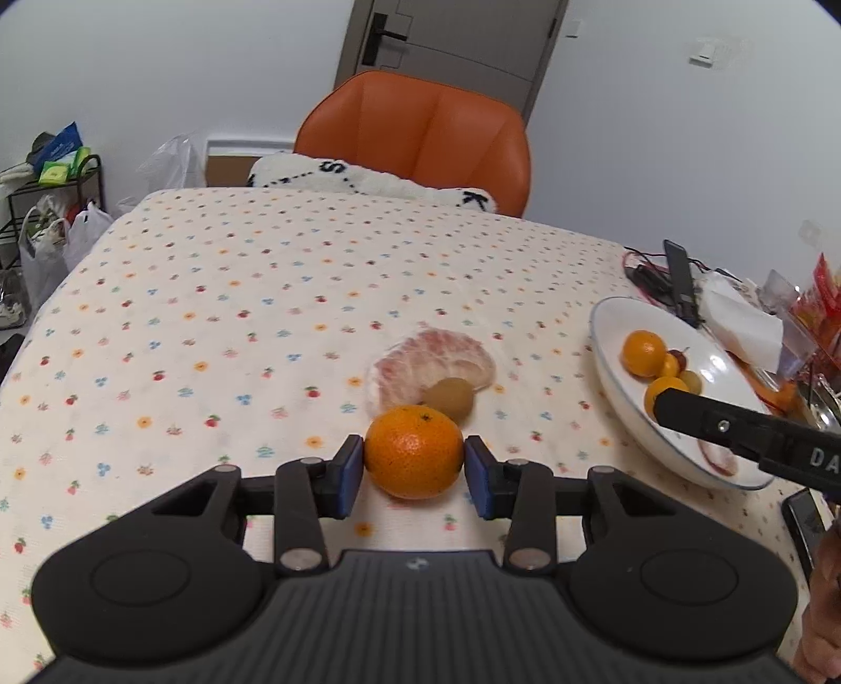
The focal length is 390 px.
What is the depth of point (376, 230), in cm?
37.4
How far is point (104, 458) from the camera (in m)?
0.135
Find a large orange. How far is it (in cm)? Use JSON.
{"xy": [414, 456], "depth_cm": 14.1}
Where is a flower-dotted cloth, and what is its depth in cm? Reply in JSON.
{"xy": [221, 294], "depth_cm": 24.4}
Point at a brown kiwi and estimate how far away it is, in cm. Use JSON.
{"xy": [449, 397], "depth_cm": 19.9}
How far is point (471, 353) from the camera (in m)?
0.236
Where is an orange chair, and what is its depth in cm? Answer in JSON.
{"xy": [420, 137], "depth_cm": 72.8}
